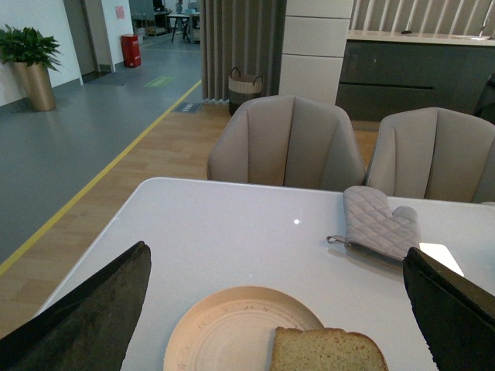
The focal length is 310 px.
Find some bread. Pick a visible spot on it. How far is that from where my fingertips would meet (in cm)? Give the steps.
Where the fingertips would meet: at (274, 254), depth: about 10.2 cm
Bread: at (326, 349), depth: about 38.9 cm
Forward = object depth - fingertip depth = 38.9 - 10.2 = 28.7 cm
Right of the fingertips: about 9.1 cm
Down from the fingertips: about 18.2 cm
Straight-line distance = sqrt(forward^2 + right^2 + down^2) = sqrt(28.7^2 + 9.1^2 + 18.2^2) = 35.2 cm
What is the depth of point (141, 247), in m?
0.09
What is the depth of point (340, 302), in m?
0.51
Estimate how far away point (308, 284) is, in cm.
54.4
